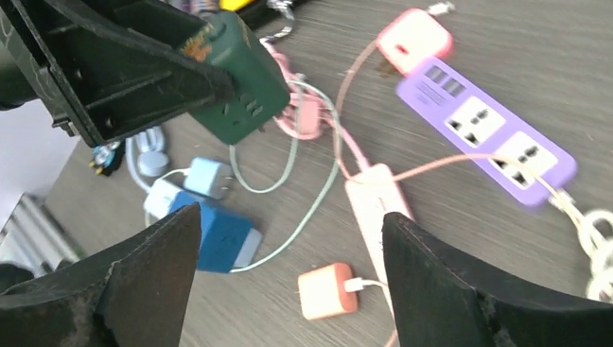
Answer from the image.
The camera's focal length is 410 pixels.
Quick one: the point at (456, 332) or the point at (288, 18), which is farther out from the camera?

point at (288, 18)

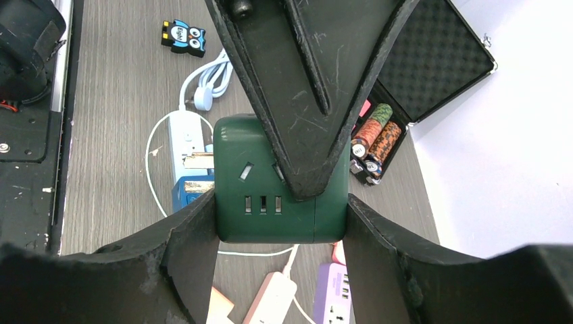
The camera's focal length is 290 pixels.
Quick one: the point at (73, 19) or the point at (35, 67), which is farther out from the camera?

point at (73, 19)

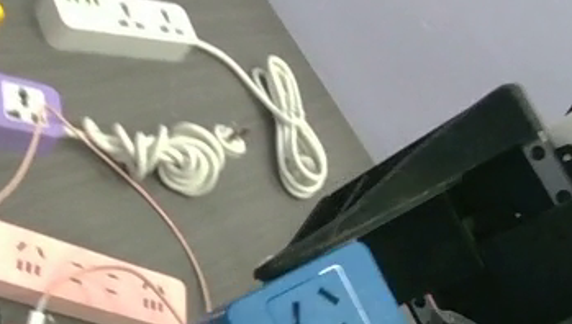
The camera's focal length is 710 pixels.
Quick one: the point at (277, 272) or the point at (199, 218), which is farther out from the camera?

point at (199, 218)

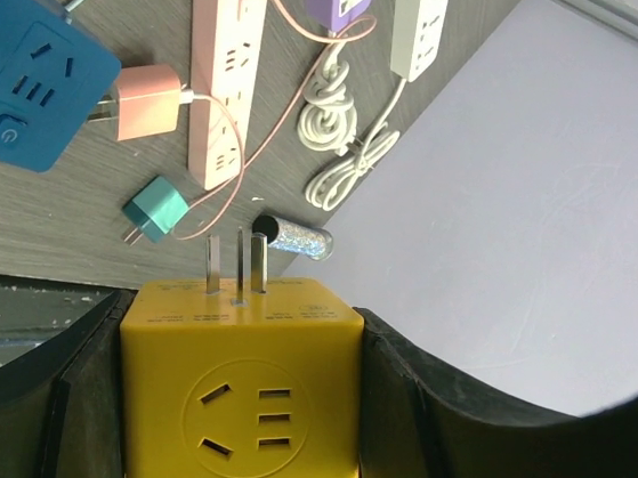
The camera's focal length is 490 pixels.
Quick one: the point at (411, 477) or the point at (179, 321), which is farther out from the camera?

point at (179, 321)

